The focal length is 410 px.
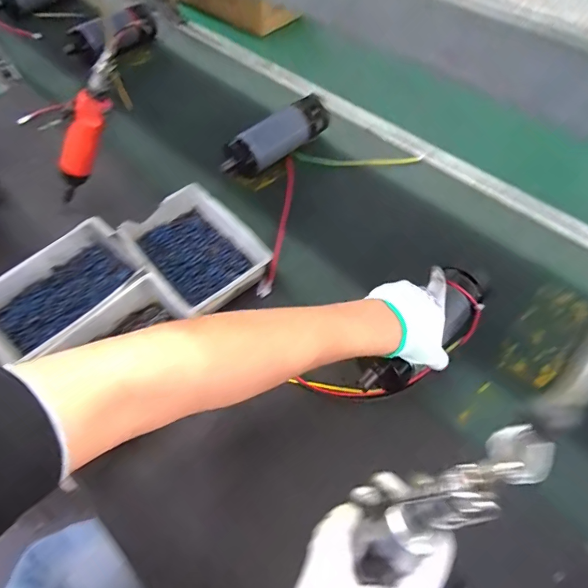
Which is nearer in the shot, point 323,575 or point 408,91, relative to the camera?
point 323,575

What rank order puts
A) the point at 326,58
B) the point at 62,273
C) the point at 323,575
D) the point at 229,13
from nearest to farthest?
the point at 323,575 < the point at 62,273 < the point at 229,13 < the point at 326,58

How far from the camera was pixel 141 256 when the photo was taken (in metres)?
0.57

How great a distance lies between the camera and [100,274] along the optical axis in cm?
60.3

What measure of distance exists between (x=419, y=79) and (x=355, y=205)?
74.0 centimetres

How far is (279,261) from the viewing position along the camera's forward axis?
25.22 inches

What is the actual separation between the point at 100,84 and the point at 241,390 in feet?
1.51

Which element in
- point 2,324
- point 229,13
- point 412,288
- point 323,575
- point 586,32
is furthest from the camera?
point 229,13

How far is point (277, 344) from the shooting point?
33.7cm

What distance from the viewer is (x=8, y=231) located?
0.73 m

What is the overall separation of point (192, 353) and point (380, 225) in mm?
452

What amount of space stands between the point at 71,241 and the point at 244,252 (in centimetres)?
25.3

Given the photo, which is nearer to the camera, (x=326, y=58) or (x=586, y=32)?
(x=586, y=32)

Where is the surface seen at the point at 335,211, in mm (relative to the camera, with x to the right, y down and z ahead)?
(70, -137, 675)

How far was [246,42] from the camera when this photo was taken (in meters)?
1.14

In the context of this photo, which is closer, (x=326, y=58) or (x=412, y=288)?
(x=412, y=288)

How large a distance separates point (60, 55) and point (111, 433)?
1.03 meters

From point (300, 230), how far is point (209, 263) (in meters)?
0.16

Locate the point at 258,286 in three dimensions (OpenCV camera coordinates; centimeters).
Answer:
(-5.2, -1.1, 59.8)

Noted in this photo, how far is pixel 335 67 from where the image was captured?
1.20 metres

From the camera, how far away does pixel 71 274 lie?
59.8cm

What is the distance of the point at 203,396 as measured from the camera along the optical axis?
13.05 inches

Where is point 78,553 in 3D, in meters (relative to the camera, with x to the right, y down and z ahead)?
(-0.276, 0.333, 0.527)
